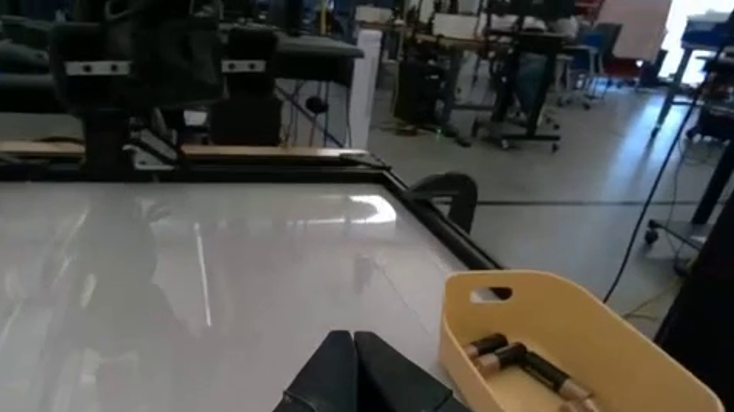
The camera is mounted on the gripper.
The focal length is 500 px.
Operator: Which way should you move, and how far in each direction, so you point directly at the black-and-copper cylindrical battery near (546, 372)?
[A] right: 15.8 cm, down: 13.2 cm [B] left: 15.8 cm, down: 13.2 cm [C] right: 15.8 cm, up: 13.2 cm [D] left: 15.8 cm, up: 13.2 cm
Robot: [A] right: 15.8 cm, down: 13.2 cm
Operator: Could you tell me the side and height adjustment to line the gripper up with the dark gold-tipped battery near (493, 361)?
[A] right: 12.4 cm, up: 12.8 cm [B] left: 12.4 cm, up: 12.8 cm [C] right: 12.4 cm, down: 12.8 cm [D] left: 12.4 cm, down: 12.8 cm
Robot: [C] right: 12.4 cm, down: 12.8 cm
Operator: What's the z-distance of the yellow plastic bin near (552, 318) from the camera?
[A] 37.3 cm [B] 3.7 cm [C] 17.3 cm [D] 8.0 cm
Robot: [A] 37.3 cm
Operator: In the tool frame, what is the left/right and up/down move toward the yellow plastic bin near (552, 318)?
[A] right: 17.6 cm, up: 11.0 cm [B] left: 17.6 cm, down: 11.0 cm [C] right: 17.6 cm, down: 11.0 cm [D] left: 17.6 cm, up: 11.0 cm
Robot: [C] right: 17.6 cm, down: 11.0 cm
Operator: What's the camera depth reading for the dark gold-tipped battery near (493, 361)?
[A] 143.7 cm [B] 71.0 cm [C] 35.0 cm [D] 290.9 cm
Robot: [C] 35.0 cm
